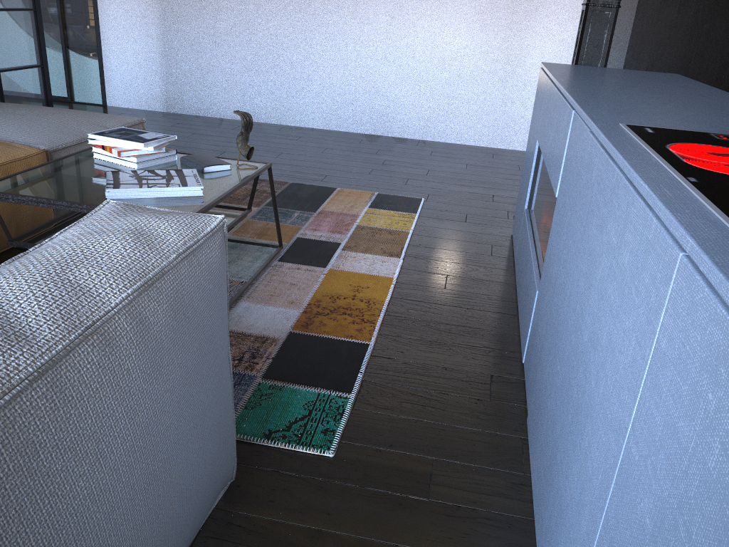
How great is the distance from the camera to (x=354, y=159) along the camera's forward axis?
4.50 metres

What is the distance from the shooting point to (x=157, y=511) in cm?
98

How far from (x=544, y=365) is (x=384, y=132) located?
403 cm

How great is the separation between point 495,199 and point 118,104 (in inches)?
146

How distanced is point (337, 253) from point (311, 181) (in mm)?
1185

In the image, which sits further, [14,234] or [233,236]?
[233,236]

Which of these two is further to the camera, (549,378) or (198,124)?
(198,124)

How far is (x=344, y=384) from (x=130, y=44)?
4.70 metres

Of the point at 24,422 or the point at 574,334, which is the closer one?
the point at 24,422

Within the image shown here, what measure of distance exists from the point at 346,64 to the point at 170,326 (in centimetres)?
454

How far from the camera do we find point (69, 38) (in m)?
5.55

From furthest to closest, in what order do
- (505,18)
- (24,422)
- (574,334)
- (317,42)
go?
(317,42) > (505,18) > (574,334) > (24,422)

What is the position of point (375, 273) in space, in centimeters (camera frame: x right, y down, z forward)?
(5, -2, 264)

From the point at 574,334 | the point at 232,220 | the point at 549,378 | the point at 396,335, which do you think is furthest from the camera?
the point at 232,220

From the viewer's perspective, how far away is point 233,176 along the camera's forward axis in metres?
2.37

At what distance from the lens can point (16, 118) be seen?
3.08m

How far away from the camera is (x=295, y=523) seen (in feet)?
4.53

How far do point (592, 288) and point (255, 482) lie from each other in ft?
2.89

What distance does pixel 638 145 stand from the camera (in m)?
1.18

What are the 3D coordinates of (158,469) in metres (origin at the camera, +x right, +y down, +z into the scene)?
(-0.32, 0.30, 0.97)

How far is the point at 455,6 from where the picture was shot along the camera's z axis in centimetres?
485

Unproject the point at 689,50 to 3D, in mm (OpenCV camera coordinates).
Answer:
(3543, -2470, 6882)

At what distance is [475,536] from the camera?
1381 millimetres
